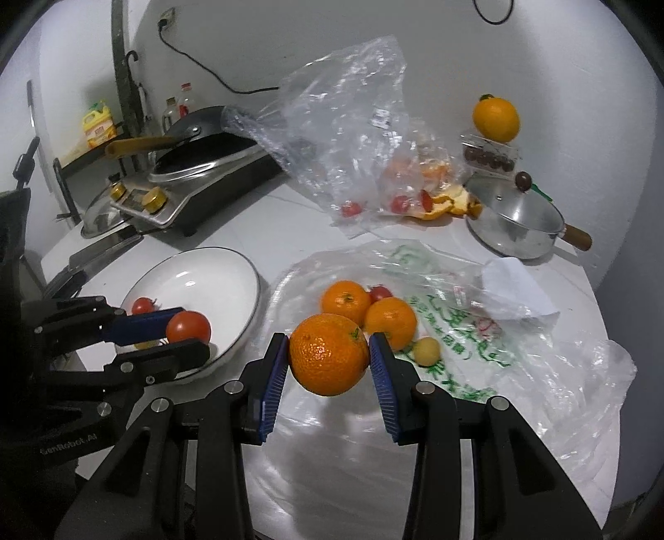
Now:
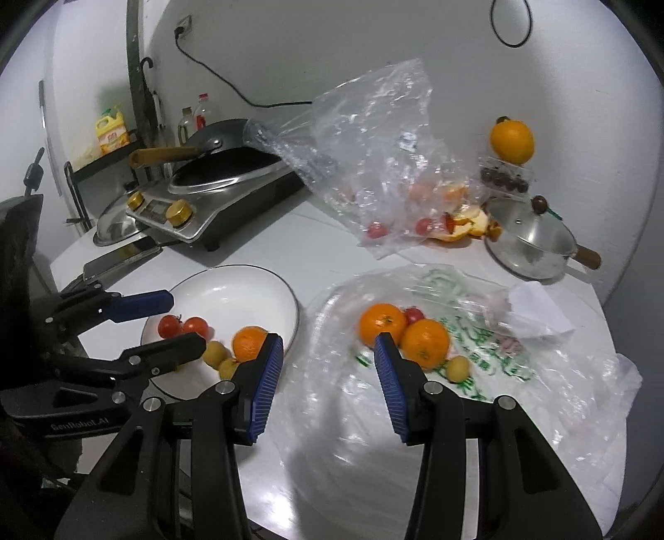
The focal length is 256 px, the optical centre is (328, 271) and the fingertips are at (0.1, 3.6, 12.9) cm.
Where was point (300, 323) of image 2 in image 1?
[260, 303]
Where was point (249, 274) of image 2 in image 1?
[216, 256]
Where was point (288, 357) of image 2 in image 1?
[246, 338]
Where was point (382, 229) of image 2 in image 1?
[355, 207]
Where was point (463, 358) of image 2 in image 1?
[433, 340]
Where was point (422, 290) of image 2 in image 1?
[390, 268]
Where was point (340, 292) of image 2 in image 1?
[296, 269]
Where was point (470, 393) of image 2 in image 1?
[441, 377]
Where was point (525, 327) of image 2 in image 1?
[501, 308]
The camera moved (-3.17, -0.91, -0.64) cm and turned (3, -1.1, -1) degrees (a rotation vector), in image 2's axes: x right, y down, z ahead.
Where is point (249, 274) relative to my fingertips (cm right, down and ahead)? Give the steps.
Match in image 1: (216, 256)
Lens distortion: too large to triangulate
Depth by eye ~ 29.3 cm
Right of the camera ~ -9.3 cm
Down from the camera ~ 0.3 cm
From the fingertips = (right, down, depth) - fingertips = (-9.3, 0.3, 29.3) - (0.1, 3.6, 12.9) = (-9.4, -3.3, 16.4) cm
Would the fingertips close on that exact spot? no
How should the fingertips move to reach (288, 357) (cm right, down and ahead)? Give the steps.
Match in image 1: (246, 338)
Lens distortion: too large to triangulate
Depth by eye ~ 21.2 cm
Right of the camera ~ -3.4 cm
Down from the camera ~ 7.5 cm
From the fingertips = (right, down, depth) - fingertips = (-3.4, 7.5, 21.2) - (0.1, 3.6, 12.9) = (-3.5, 3.9, 8.3) cm
Would the fingertips close on that exact spot? no
